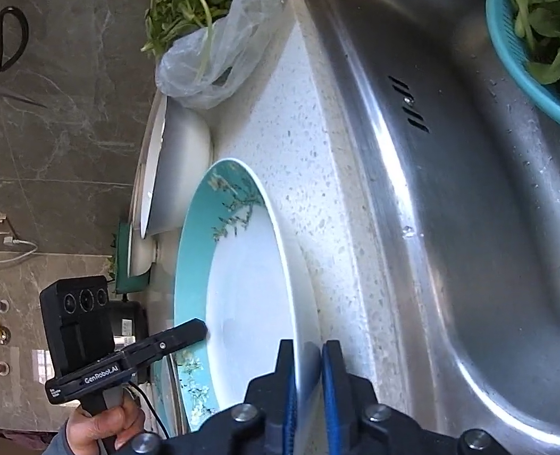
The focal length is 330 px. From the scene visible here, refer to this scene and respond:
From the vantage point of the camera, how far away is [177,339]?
0.234m

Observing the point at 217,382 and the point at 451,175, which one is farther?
the point at 217,382

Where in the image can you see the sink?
[519,218]

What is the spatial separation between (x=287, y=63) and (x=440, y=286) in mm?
172

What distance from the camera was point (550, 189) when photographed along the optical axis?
22.4 centimetres

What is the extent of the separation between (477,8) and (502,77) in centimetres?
9.1

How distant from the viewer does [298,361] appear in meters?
0.102

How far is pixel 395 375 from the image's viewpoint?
0.372 feet

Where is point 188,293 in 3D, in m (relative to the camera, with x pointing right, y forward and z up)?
(-0.075, 0.255, -0.052)

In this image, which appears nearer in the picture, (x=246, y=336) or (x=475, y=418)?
(x=475, y=418)

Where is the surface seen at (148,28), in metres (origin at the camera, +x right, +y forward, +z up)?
(-0.126, 0.248, 0.190)

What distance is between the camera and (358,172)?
0.153m

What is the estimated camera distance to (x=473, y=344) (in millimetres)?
120

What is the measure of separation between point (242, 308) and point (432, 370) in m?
0.129

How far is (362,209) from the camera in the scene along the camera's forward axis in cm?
14.4

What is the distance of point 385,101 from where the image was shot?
177mm

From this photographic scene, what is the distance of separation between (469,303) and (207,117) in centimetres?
34.2
